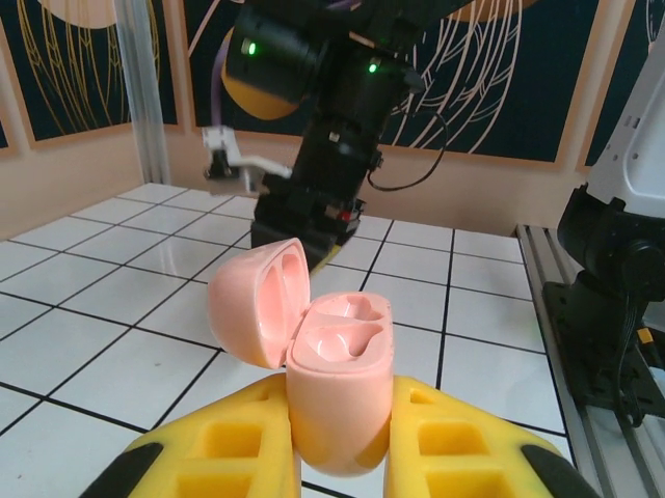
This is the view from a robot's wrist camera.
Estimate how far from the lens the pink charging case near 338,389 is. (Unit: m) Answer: Approx. 0.069 meters
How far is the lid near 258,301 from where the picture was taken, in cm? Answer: Approx. 7.7 centimeters
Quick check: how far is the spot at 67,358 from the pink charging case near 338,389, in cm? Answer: Approx. 39.0 centimeters
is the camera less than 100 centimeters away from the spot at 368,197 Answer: Yes
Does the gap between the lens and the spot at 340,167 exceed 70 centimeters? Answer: No
